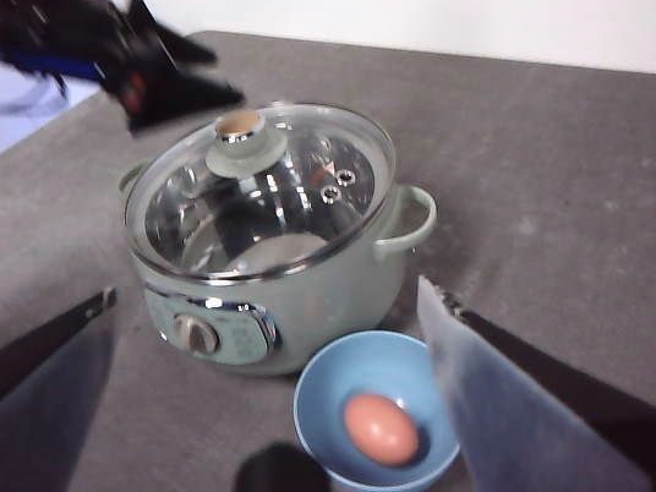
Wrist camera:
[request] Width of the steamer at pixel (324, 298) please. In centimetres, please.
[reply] 23.2 centimetres
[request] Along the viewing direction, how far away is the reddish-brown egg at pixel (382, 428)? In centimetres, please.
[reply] 39.0 centimetres
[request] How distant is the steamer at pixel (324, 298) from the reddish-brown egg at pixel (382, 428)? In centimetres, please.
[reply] 9.8 centimetres
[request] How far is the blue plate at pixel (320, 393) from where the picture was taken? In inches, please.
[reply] 16.5 inches
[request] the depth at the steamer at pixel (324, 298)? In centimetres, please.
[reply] 40.9 centimetres
